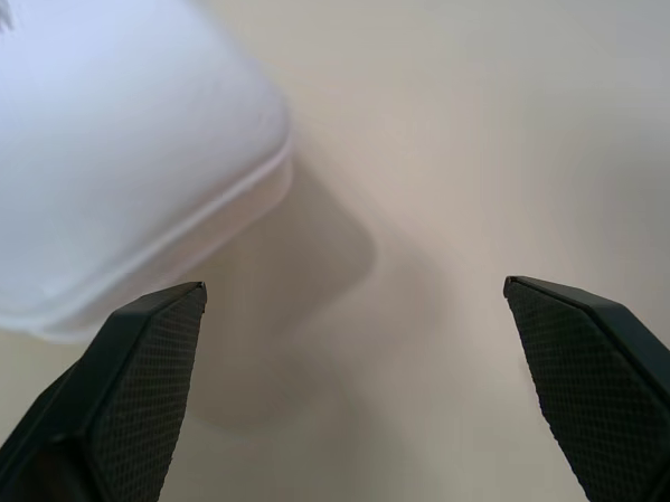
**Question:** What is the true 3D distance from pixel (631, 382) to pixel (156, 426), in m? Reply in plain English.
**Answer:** The distance separating pixel (631, 382) and pixel (156, 426) is roughly 0.071m.

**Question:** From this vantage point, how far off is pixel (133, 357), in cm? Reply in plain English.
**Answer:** Seen from the camera, pixel (133, 357) lies at a depth of 6.3cm.

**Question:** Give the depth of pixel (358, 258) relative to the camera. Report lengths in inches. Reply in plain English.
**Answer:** In camera coordinates, pixel (358, 258) has a depth of 5.6in.

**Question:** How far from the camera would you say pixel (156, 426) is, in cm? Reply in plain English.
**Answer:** Along the camera's viewing axis, pixel (156, 426) is 6.9cm out.

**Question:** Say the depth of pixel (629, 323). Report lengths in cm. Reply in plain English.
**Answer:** The camera is separated from pixel (629, 323) by 7.1cm.

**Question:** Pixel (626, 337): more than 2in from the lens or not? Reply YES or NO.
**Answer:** YES.

